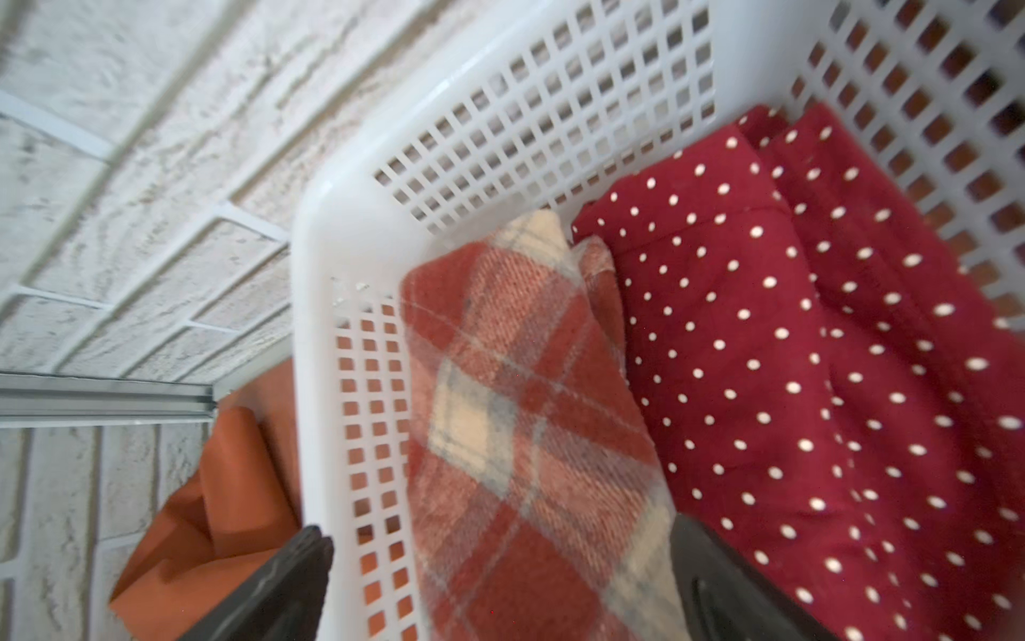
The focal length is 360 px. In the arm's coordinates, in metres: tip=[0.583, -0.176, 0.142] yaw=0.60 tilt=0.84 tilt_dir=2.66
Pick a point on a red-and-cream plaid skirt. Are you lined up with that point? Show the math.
Red-and-cream plaid skirt: at (515, 432)
Where the gripper would land, going straight down: (556, 504)
Offset right in the image ~ -0.017 m
Offset up in the image ~ 0.023 m
Image right, in the arm's axes = (cos(yaw), sin(yaw)) = (cos(0.60), sin(0.60)) = (0.825, 0.565)
Image up, in the arm's axes = (-sin(yaw), cos(yaw)) = (-0.565, 0.825)
Move = offset right * image right + offset up * image up = -0.017 * (0.825, 0.565) + 0.023 * (-0.565, 0.825) = (-0.027, 0.009) m
Target = tip + move = (0.583, -0.176) + (-0.027, 0.009) = (0.556, -0.167) m
Distance to move = sqrt((-0.027)**2 + 0.009**2) = 0.028 m
Lined up (within 0.02 m)? 0.028 >= 0.02, so no
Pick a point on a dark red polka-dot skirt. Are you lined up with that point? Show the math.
Dark red polka-dot skirt: at (777, 361)
Where the gripper would land, going straight down: (556, 504)
Offset right in the image ~ 0.075 m
Offset up in the image ~ 0.047 m
Image right, in the arm's axes = (cos(yaw), sin(yaw)) = (cos(0.60), sin(0.60)) = (0.825, 0.565)
Image up, in the arm's axes = (-sin(yaw), cos(yaw)) = (-0.565, 0.825)
Move = offset right * image right + offset up * image up = 0.075 * (0.825, 0.565) + 0.047 * (-0.565, 0.825) = (0.035, 0.081) m
Target = tip + move = (0.583, -0.176) + (0.035, 0.081) = (0.618, -0.095) m
Distance to move = sqrt(0.035**2 + 0.081**2) = 0.088 m
Lined up (within 0.02 m)? 0.088 >= 0.02, so no
